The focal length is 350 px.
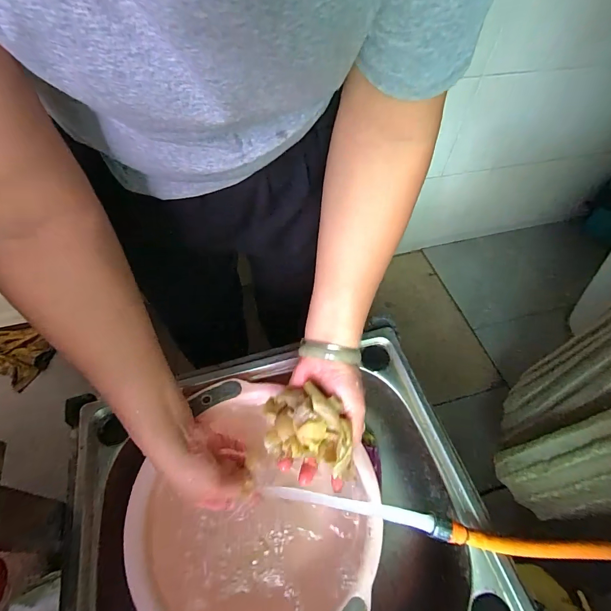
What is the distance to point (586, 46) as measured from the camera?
3.786 ft

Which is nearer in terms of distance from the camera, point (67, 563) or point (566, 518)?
point (67, 563)

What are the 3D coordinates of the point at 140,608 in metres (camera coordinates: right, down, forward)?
(-0.154, 0.283, 0.330)

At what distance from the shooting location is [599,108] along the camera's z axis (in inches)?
46.96

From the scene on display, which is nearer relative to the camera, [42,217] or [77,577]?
[42,217]

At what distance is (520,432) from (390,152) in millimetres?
709

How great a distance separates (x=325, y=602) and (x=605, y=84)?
1624mm

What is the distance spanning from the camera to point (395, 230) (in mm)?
335

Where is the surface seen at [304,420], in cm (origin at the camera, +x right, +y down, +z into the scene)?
(-0.1, 11.4, 35.1)

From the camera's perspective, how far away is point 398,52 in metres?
0.225

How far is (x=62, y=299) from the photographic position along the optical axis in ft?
0.879

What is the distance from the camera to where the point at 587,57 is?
3.804ft

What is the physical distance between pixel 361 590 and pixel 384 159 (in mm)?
421

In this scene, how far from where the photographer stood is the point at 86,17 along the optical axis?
15.3 cm

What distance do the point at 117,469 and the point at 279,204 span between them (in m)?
0.379

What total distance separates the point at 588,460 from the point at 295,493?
48.1 centimetres

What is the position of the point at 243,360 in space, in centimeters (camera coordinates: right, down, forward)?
(-8.8, 7.8, 49.9)

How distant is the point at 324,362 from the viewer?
382mm

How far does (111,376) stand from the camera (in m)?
0.299

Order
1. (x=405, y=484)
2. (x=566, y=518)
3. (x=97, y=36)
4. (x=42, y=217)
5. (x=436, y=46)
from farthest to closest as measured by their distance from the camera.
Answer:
(x=566, y=518)
(x=405, y=484)
(x=42, y=217)
(x=436, y=46)
(x=97, y=36)

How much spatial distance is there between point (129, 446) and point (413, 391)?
361mm

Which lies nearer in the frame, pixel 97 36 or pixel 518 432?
pixel 97 36

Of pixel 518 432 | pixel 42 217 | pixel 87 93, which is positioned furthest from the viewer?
pixel 518 432
